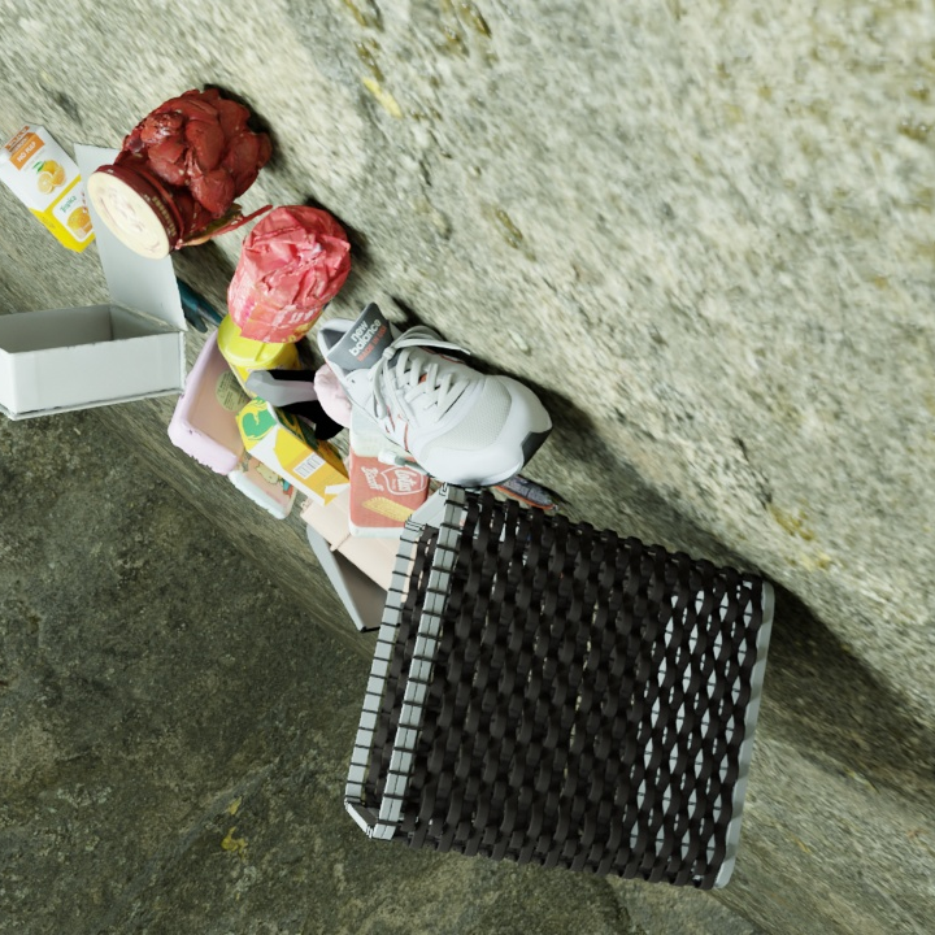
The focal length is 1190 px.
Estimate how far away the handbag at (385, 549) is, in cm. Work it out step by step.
Endpoints: (424, 477), (335, 590)
Physical span ≈ 15.2 cm
Apparent span = √((424 − 335)² + (590 − 477)²) = 144 px
Distance from the camera = focal length × physical span ÷ apparent span = 1190 × 15.2 ÷ 144 = 125.6 cm
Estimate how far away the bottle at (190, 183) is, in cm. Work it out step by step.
Endpoints: (247, 107), (118, 238)
Physical span ≈ 12.4 cm
Apparent span = √((247 − 118)² + (238 − 107)²) = 184 px
Distance from the camera = focal length × physical span ÷ apparent span = 1190 × 12.4 ÷ 184 = 80.2 cm
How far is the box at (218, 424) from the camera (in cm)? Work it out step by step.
Endpoints: (202, 347), (287, 516)
Physical span ≈ 19.5 cm
Apparent span = √((287 − 202)² + (516 − 347)²) = 189 px
Distance from the camera = focal length × physical span ÷ apparent span = 1190 × 19.5 ÷ 189 = 122.8 cm
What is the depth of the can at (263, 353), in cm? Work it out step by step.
Endpoints: (221, 321), (245, 386)
Physical span ≈ 6.7 cm
Apparent span = √((245 − 221)² + (386 − 321)²) = 69 px
Distance from the camera = focal length × physical span ÷ apparent span = 1190 × 6.7 ÷ 69 = 115.6 cm
